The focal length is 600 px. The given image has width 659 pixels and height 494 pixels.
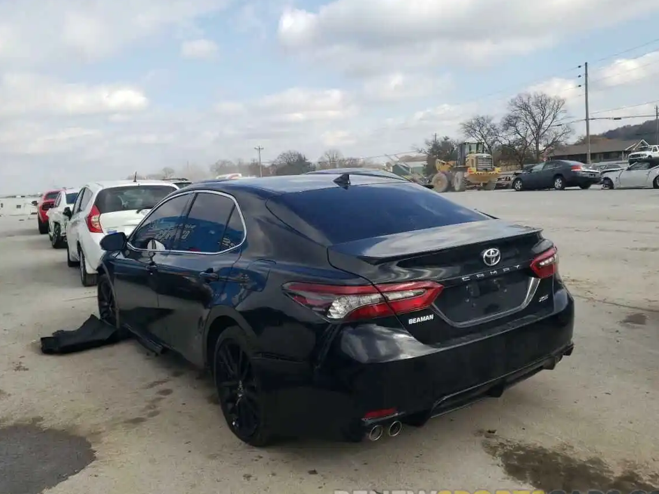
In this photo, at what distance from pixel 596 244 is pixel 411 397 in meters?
8.96

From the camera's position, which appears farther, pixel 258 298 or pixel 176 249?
pixel 176 249

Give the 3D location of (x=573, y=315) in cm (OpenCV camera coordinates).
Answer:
(154, 43, 373)

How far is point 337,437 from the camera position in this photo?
303cm

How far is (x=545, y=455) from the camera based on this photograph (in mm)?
3312

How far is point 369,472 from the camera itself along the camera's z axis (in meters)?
3.25

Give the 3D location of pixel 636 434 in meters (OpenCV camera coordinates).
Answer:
(1.82, 1.11, 3.49)

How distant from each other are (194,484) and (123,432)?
97 centimetres

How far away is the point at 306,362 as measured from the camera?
9.98 ft

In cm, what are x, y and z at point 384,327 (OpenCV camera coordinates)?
(27, 40, 292)

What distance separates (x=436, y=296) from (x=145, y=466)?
196cm

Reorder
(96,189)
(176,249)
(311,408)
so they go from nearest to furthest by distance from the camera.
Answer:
(311,408)
(176,249)
(96,189)

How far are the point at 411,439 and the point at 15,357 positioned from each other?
13.4 ft

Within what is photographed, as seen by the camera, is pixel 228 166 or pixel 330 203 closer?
pixel 330 203

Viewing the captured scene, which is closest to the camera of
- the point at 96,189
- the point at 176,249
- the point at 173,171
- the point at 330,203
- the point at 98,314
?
the point at 330,203

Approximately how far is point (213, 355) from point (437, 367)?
159 cm

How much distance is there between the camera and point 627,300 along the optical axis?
6631mm

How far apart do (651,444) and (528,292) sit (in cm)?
111

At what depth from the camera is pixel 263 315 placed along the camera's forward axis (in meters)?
3.28

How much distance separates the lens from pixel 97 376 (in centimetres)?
511

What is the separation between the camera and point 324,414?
9.95 ft

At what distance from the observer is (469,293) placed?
315 cm

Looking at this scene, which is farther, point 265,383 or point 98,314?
point 98,314
